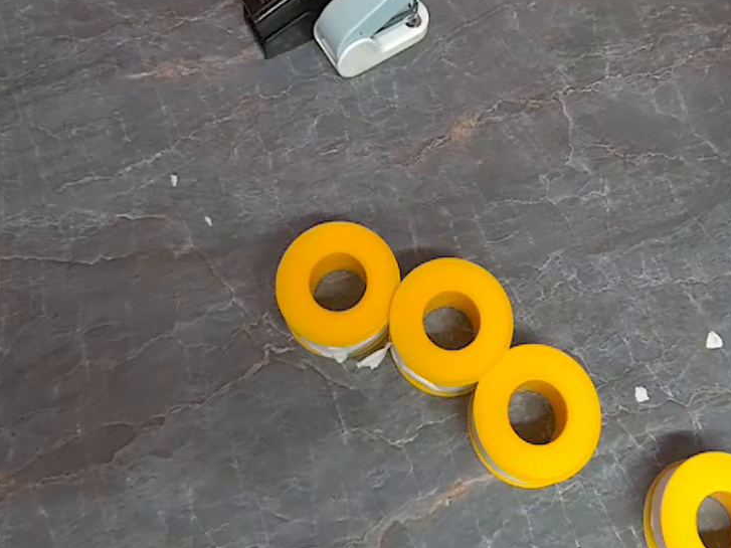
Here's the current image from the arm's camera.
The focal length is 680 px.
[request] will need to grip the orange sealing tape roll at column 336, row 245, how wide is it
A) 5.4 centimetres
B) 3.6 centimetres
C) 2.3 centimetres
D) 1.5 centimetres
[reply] A
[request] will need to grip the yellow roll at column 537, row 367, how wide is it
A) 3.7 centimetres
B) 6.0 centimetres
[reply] B
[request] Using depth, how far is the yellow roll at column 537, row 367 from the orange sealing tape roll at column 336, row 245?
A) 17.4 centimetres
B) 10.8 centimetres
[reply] B
